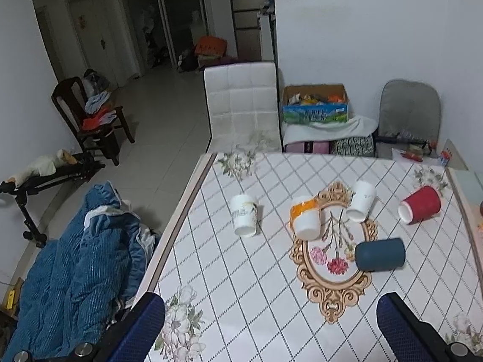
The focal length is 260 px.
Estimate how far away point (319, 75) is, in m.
1.299
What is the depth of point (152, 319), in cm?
9.9
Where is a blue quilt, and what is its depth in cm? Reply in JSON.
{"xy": [87, 271], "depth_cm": 84.9}
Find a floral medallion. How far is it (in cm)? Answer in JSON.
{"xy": [329, 275], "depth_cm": 56.9}
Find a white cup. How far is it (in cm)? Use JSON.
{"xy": [242, 206], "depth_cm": 63.5}
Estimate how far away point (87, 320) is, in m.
0.796
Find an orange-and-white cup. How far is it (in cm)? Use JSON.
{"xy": [305, 215], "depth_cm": 60.0}
